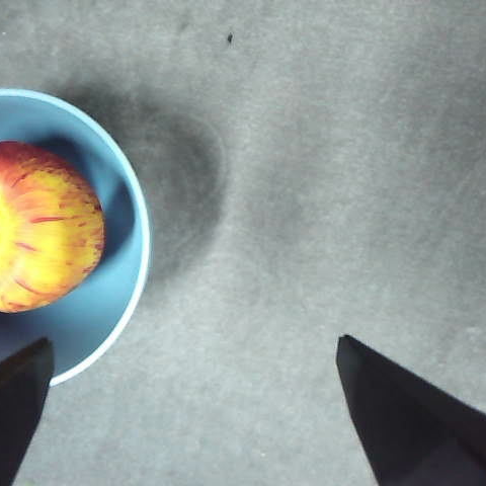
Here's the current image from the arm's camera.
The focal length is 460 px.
[INFO] EE-frame delta to the apple seen at (6, 226): Left 0.07 m, up 0.01 m, forward 0.06 m.
[INFO] the bowl seen at (97, 315) lateral offset from the jaws: Left 0.05 m.
[INFO] the bowl seen at (97, 315) forward distance from tips along the approach axis: 0.08 m.
